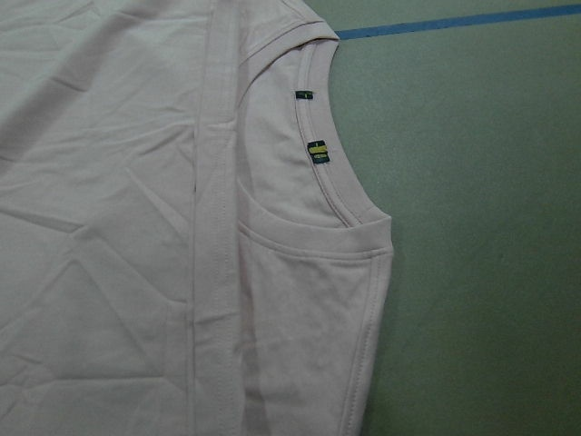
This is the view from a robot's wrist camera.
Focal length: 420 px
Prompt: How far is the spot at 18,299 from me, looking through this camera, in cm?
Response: 24

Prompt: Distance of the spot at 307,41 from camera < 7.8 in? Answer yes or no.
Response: No.

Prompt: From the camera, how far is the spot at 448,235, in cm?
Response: 25

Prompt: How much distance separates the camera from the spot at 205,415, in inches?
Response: 8

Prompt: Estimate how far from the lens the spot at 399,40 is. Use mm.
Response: 316

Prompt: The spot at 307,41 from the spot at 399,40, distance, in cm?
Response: 7

